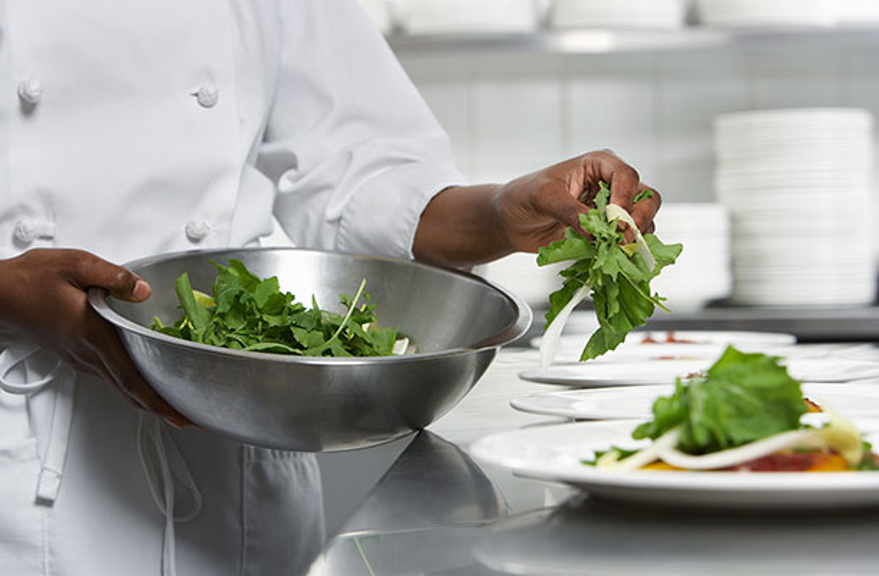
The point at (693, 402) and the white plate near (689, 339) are 93 cm apart.
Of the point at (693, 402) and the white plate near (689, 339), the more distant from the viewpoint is the white plate near (689, 339).
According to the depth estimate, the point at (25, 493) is 143 cm from the camera.
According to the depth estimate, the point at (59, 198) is 148 cm from the camera.
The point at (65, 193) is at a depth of 148 cm.
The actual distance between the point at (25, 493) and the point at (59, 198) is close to 26 cm.
